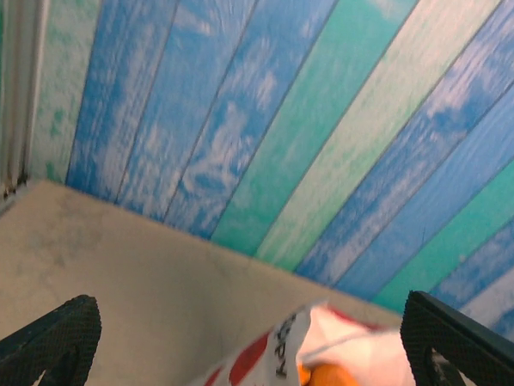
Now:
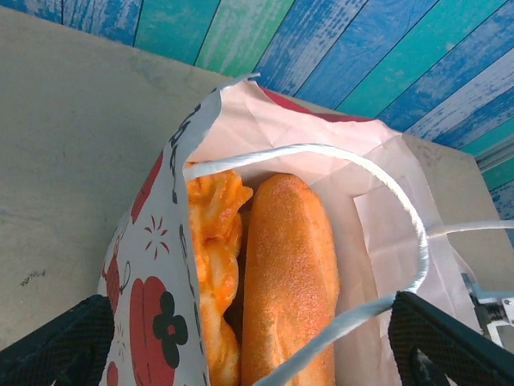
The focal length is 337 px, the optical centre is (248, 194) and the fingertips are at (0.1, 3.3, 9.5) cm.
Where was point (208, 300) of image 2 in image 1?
out of view
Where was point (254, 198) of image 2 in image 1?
[311, 381]
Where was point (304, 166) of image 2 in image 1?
[350, 361]
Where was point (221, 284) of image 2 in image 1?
out of view
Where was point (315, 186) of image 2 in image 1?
[357, 377]
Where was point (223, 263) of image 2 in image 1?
out of view
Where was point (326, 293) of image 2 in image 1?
out of view
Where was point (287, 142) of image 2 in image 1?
[341, 343]
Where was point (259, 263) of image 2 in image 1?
out of view
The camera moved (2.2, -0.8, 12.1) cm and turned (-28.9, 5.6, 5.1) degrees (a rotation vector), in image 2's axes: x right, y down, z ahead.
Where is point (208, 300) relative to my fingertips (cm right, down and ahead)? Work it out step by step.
Match in image 1: out of view, so can't triangulate
Depth by eye ≈ 20.2 cm
Right of the camera = (x − centre x) × depth / focal length = (208 − 248) × 20.2 / 337 = -2.4 cm
Down from the camera = (y − centre y) × depth / focal length = (300 − 194) × 20.2 / 337 = 6.4 cm
From the fingertips = (right, down, depth) − fingertips = (-2.4, 6.4, 20.2) − (0.1, 3.3, 9.5) = (-2.5, 3.1, 10.7) cm
Would closing now pinch that exact spot? no
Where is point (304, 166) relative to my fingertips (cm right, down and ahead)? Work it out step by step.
Match in image 1: (350, 361)
Lens distortion: small
With the camera's turn undone = (350, 361) rotated by (28.9, -5.6, -5.1) degrees = (312, 171)
Shift in x = 312 − 304 = 8 px, too small to triangulate
Depth by eye ≈ 24.2 cm
Right of the camera = (x − centre x) × depth / focal length = (304 − 248) × 24.2 / 337 = 4.0 cm
Down from the camera = (y − centre y) × depth / focal length = (166 − 194) × 24.2 / 337 = -2.0 cm
From the fingertips = (right, down, depth) − fingertips = (4.0, -2.0, 24.2) − (0.1, 3.3, 9.5) = (3.9, -5.3, 14.7) cm
Would closing now pinch that exact spot? no
